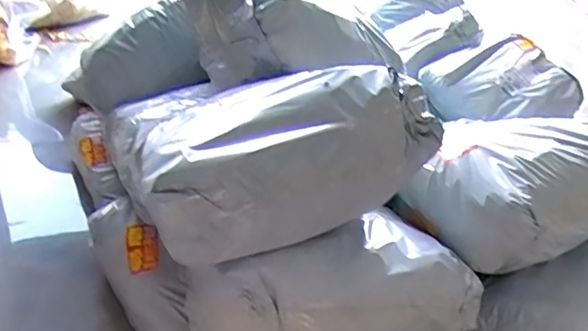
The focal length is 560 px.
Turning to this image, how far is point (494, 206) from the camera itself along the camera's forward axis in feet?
2.464

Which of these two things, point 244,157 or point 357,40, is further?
point 357,40

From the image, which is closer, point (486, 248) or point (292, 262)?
point (292, 262)

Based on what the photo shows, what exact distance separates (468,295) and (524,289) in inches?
4.85

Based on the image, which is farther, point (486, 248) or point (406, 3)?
point (406, 3)

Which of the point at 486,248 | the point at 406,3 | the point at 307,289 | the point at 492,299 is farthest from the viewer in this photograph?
the point at 406,3

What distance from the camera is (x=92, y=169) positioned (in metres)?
1.117

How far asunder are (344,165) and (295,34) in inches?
12.04

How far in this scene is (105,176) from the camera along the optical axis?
3.548 ft

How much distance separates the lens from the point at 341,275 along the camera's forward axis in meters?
0.708

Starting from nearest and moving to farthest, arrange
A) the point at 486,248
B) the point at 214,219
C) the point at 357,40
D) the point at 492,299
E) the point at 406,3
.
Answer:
the point at 214,219
the point at 486,248
the point at 492,299
the point at 357,40
the point at 406,3

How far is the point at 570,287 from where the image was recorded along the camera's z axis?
822 millimetres

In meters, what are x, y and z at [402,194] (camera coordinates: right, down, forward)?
(0.168, 0.045, 0.868)

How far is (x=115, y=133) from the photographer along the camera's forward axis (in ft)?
3.355

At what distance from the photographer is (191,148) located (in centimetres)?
63.8

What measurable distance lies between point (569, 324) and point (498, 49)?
75.8cm

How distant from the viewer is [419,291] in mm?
738

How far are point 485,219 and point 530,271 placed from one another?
146mm

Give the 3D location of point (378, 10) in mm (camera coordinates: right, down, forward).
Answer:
(237, -435, 1580)

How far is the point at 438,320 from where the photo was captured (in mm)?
759

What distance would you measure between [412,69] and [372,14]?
324 mm

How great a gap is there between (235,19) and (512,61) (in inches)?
30.55

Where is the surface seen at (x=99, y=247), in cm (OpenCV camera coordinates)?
(-33.9, 14.2, 97.8)
